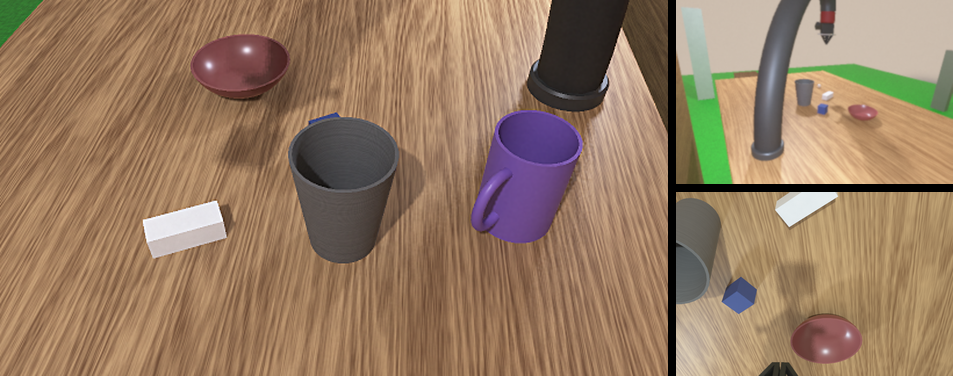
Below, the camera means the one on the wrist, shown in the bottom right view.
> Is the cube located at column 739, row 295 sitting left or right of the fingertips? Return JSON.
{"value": "left"}
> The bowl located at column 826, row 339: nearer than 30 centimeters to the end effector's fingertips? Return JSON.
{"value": false}
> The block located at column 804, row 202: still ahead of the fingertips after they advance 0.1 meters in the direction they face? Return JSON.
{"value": true}
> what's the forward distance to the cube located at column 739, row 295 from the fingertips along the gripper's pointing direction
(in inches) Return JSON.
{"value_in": 9}
